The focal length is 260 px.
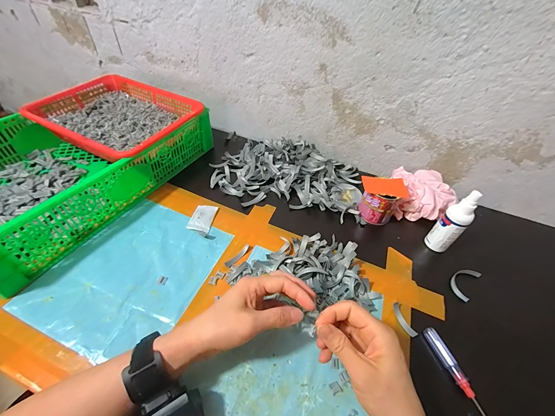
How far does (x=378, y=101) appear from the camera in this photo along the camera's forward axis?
52.3 centimetres

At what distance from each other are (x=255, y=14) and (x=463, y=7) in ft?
1.17

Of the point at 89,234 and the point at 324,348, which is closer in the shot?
the point at 324,348

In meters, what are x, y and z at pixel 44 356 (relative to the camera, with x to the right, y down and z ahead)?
(-0.282, 0.180, 0.310)

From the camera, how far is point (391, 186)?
483 mm

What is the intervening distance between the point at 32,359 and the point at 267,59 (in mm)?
620

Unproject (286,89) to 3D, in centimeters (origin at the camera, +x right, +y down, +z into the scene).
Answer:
(1.9, -26.8, 58.0)

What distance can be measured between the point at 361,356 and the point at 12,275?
0.46m

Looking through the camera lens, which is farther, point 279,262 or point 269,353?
point 279,262

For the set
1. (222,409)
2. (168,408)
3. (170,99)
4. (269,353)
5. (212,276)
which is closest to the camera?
(168,408)

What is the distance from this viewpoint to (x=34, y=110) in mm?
526

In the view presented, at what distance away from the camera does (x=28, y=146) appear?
53.1cm

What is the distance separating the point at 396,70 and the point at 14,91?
1343 mm

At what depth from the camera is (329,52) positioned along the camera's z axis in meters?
0.50

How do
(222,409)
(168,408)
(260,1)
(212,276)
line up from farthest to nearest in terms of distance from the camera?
1. (260,1)
2. (212,276)
3. (222,409)
4. (168,408)

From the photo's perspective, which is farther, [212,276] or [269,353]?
[212,276]

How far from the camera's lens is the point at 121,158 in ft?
1.41

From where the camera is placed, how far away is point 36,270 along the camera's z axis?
0.38m

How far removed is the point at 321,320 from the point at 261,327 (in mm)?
63

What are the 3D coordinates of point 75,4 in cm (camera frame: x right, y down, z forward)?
(-52.0, -52.3, 66.0)

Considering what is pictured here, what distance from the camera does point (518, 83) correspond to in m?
0.42

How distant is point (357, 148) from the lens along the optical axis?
0.60 m

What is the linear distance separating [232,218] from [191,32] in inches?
17.34
